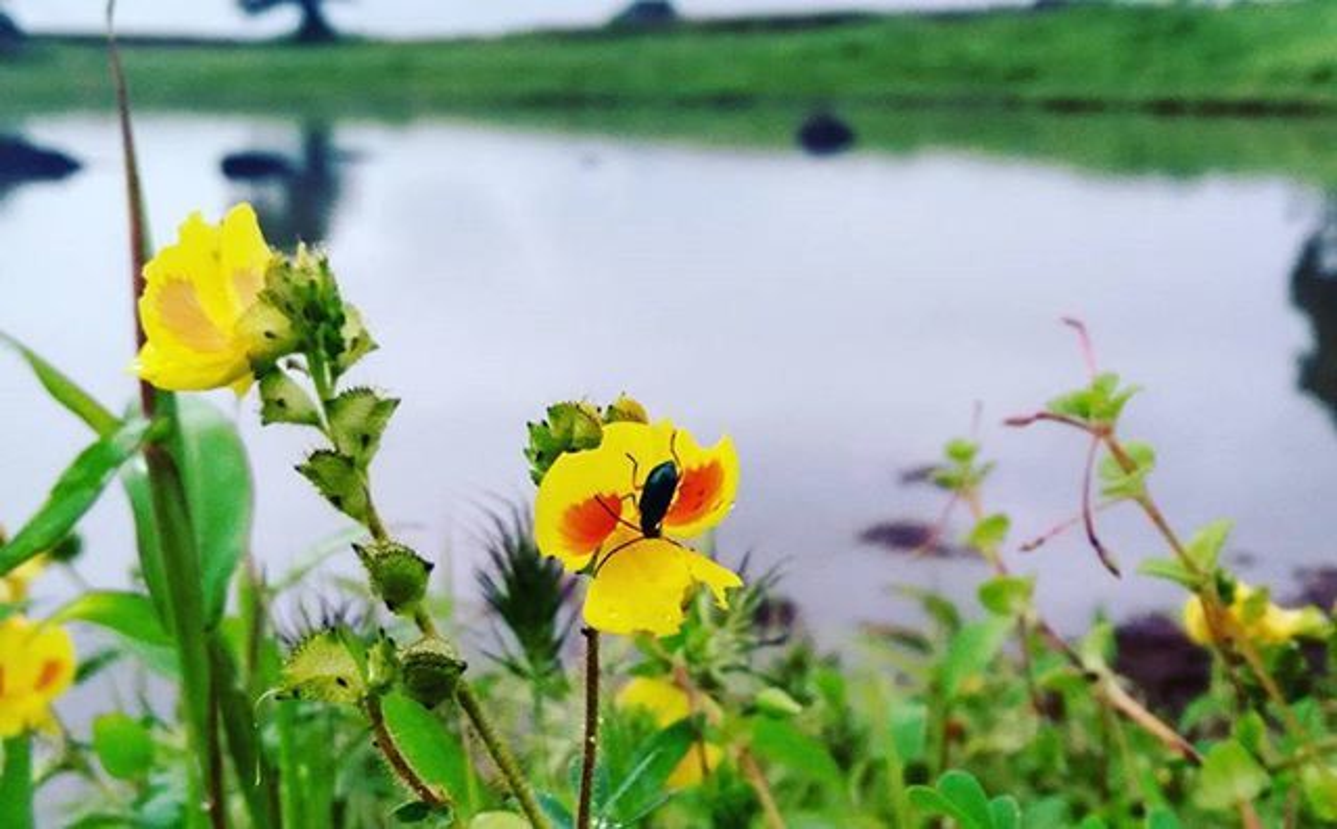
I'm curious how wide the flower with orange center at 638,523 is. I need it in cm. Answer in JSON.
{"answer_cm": 2.1}
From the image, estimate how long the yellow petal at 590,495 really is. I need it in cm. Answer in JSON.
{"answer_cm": 1.5}
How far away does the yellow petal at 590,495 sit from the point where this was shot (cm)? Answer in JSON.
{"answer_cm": 22.9}
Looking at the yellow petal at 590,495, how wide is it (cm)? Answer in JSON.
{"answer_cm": 1.0}
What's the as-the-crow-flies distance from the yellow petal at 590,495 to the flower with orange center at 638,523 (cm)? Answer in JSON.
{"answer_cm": 0.8}
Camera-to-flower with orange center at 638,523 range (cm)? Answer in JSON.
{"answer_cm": 23.4}
